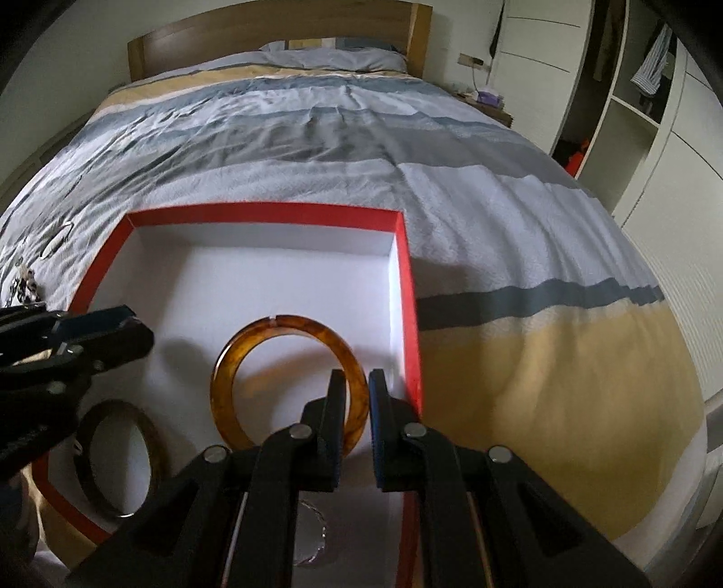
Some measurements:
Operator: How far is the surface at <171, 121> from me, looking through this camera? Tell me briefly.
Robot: Approximately 43.2 cm.
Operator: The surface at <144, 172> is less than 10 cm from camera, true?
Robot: nope
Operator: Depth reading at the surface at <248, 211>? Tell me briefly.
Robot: 15.9 cm from the camera.
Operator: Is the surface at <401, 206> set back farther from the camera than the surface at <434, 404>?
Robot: yep
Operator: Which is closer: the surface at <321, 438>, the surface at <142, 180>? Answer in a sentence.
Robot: It looks like the surface at <321, 438> is nearer.
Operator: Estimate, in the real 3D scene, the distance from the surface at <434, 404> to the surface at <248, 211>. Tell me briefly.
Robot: ~15.6 cm
